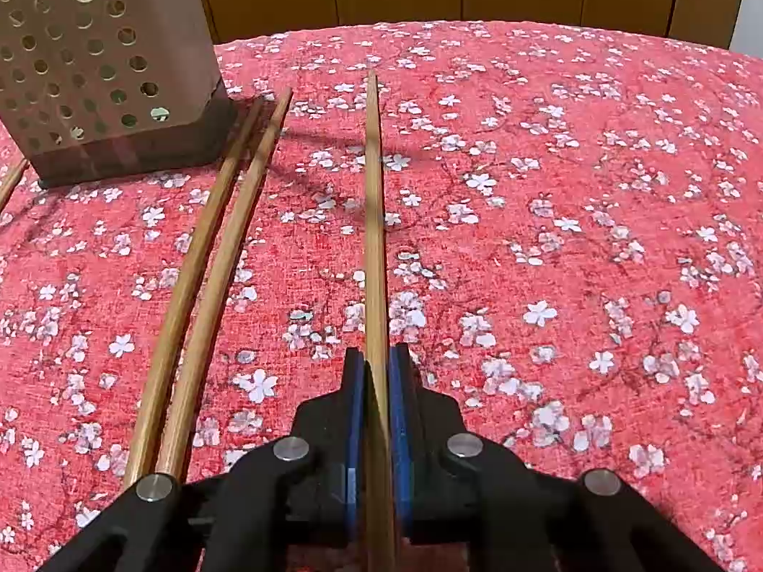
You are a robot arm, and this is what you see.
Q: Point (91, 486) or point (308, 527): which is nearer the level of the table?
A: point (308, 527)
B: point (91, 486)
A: B: point (91, 486)
